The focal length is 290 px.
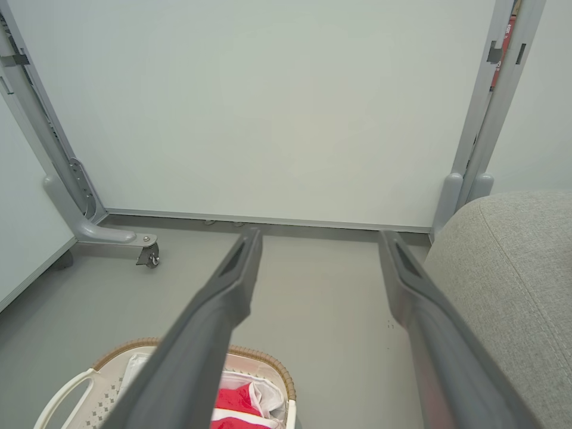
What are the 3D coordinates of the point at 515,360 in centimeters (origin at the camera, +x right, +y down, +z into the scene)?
(20.0, 12.8, 23.5)

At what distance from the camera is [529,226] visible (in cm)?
30.8

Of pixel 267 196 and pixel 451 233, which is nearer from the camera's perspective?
pixel 451 233

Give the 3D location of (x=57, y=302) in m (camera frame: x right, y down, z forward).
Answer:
(-0.537, 0.209, 0.717)

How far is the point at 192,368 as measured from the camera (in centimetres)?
6.5

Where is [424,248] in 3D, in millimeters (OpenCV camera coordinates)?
(377, 93, 768)

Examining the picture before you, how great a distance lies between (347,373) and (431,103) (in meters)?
0.541

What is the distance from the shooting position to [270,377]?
0.417 meters

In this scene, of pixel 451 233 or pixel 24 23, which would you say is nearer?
pixel 451 233

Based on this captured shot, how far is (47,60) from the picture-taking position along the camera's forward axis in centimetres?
65.6

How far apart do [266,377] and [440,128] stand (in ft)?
1.844

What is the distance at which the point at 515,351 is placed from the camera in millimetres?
238

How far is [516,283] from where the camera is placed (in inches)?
10.66

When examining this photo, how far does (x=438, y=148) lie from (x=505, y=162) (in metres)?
0.152

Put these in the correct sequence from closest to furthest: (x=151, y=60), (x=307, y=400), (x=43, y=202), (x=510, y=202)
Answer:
(x=510, y=202), (x=307, y=400), (x=151, y=60), (x=43, y=202)

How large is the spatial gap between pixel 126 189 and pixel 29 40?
0.380m

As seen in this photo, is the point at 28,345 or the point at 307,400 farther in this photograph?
the point at 28,345

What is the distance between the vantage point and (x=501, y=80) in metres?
0.507

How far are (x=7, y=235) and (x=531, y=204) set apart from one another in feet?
3.021

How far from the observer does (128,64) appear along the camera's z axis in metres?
0.628

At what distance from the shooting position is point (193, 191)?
0.792 meters

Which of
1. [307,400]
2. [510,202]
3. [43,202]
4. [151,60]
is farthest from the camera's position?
[43,202]

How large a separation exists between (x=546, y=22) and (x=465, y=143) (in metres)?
0.236
